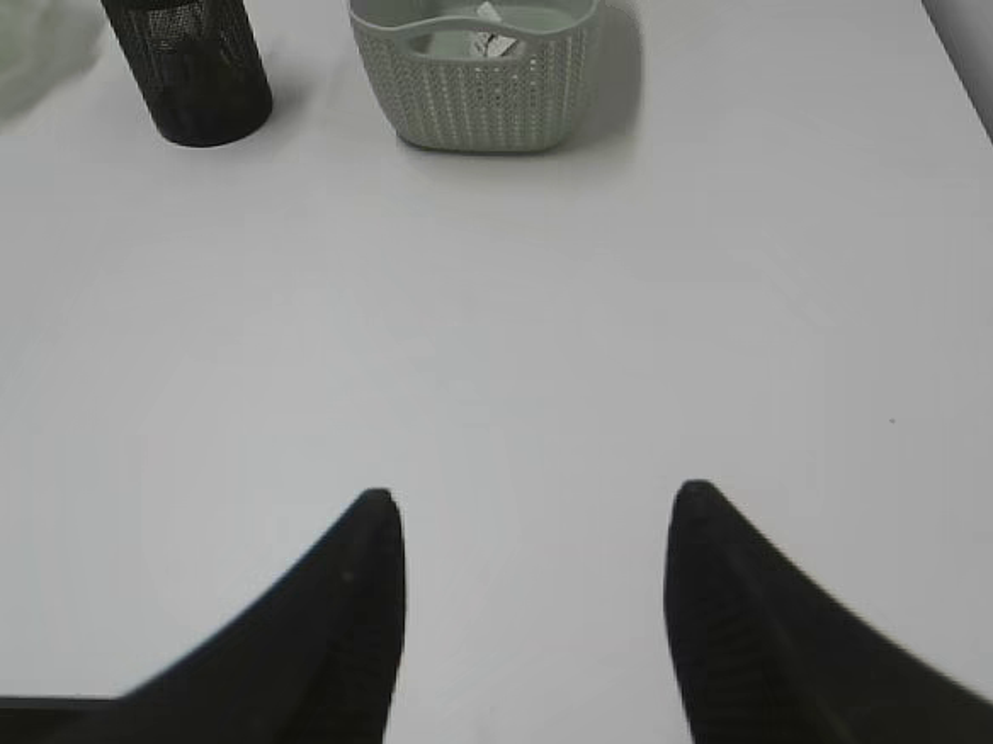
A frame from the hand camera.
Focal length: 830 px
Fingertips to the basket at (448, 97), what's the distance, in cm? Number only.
41.7
